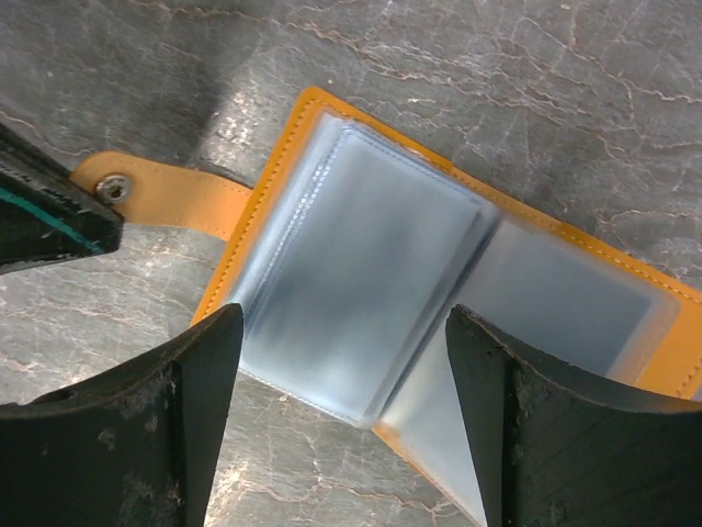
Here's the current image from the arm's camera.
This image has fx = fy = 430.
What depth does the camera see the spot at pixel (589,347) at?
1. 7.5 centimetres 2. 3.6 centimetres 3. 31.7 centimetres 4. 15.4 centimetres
4
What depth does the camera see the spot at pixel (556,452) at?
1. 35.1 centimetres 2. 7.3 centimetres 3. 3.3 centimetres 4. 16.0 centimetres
2
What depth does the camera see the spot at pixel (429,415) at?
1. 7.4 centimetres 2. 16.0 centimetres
2
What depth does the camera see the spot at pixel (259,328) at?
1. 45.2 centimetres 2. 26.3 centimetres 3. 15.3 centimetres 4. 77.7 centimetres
3
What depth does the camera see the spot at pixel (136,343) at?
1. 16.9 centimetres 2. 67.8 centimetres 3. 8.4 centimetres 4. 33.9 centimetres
1
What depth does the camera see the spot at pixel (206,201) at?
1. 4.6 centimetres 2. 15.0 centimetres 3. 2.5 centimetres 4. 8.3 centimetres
2
